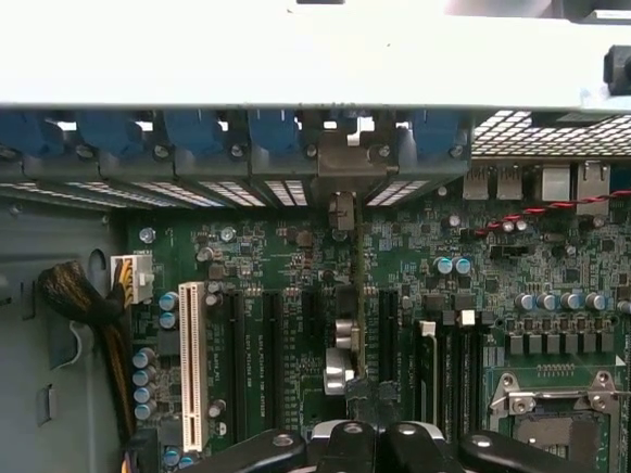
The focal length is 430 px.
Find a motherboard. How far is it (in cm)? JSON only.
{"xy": [495, 330], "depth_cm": 23.6}
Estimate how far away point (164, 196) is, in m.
0.168
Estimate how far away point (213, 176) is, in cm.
12.1
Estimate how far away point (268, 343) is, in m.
0.229
